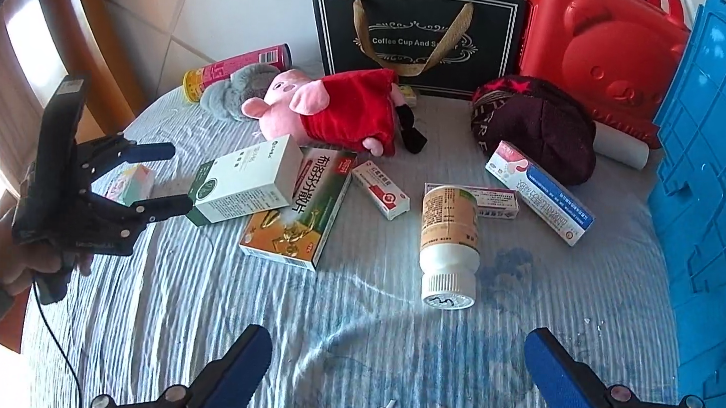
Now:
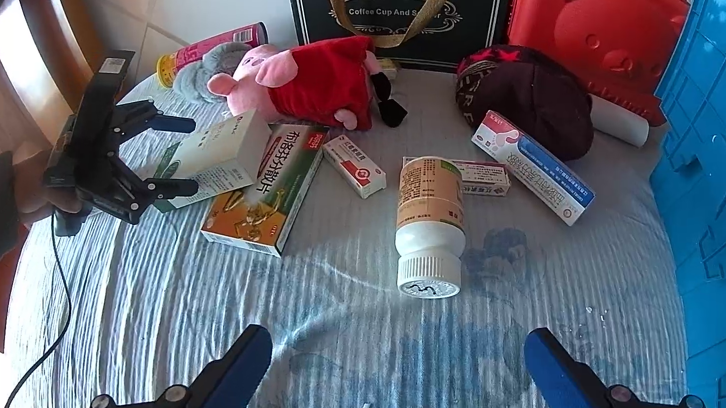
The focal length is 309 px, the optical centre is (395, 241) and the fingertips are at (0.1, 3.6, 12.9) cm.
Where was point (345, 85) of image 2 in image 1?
[373, 115]
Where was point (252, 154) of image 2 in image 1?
[287, 176]
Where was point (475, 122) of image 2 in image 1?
[489, 151]
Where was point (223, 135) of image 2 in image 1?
[259, 158]
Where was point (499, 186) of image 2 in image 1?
[510, 211]
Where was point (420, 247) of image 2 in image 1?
[442, 265]
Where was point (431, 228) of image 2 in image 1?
[451, 250]
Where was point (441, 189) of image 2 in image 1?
[460, 215]
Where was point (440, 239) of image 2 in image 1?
[459, 258]
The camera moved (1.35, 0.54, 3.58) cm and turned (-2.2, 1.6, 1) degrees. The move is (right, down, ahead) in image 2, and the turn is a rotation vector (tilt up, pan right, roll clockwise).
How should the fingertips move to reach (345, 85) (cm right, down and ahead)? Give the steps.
In image 1: (373, 115)
Lens distortion: too large to triangulate
Depth by eye ~ 25.8 cm
Right of the camera ~ -4.6 cm
Down from the camera ~ -14.5 cm
Offset = (right, down, depth) - fingertips = (-4.6, -14.5, 25.8) - (0.1, 3.6, 12.9) = (-4.7, -18.1, 12.9) cm
Between the fingers? no
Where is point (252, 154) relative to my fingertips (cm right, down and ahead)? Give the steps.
In image 1: (287, 176)
Lens distortion: too large to triangulate
Depth by eye ~ 25.2 cm
Right of the camera ~ -13.0 cm
Down from the camera ~ -7.9 cm
Offset = (right, down, depth) - fingertips = (-13.0, -7.9, 25.2) - (0.1, 3.6, 12.9) = (-13.1, -11.5, 12.3) cm
Between the fingers? no
